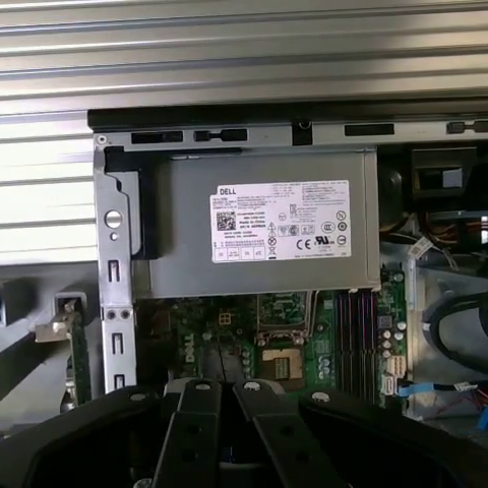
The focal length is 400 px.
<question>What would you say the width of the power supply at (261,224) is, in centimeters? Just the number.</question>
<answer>7.8</answer>
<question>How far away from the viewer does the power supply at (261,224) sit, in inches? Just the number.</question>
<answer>8.8</answer>
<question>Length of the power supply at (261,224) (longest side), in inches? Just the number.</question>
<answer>4.8</answer>
